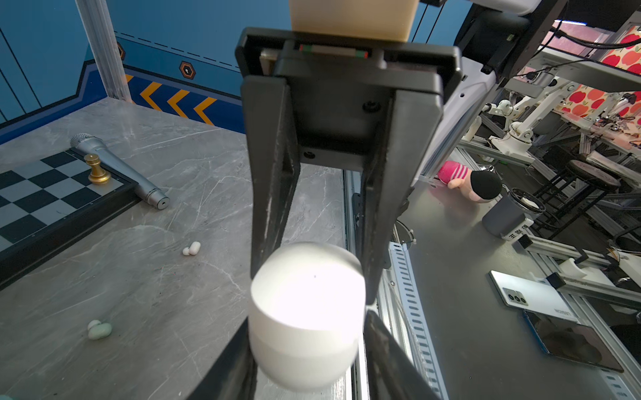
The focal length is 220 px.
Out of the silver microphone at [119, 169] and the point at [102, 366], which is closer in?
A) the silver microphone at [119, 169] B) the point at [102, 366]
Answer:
B)
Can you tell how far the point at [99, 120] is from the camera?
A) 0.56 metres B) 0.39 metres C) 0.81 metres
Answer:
A)
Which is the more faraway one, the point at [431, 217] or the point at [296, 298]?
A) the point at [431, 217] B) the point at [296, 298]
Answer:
A)
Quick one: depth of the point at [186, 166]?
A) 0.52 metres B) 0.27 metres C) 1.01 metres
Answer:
A)
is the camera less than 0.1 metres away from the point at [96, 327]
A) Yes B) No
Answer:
B)
